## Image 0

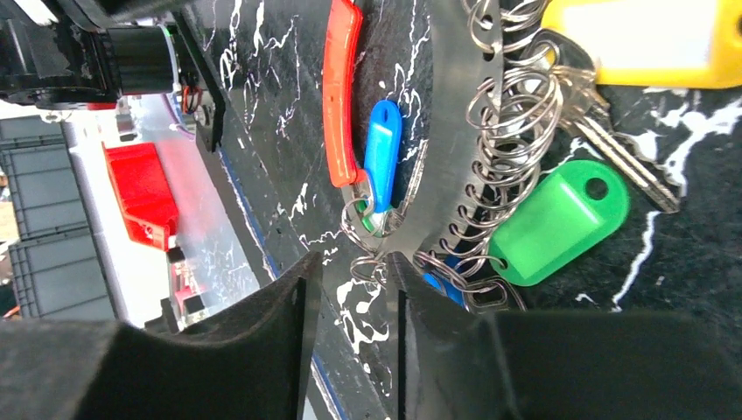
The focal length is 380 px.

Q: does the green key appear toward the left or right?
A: right
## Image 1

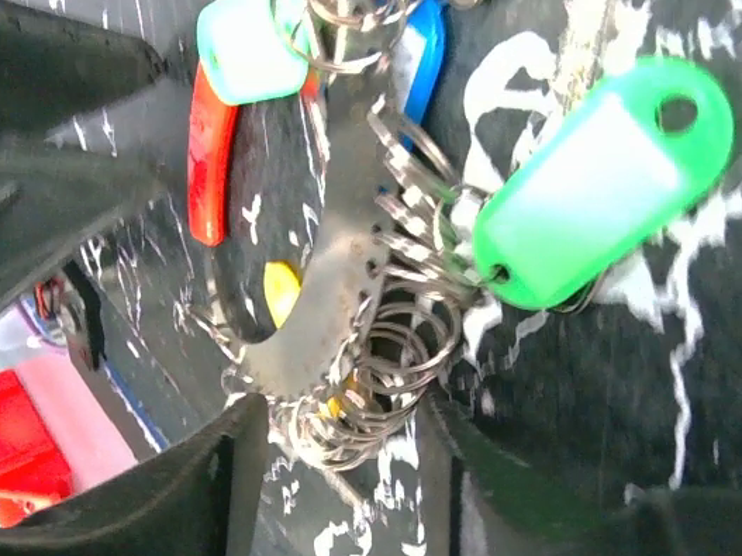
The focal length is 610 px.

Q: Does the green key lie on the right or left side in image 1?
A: right
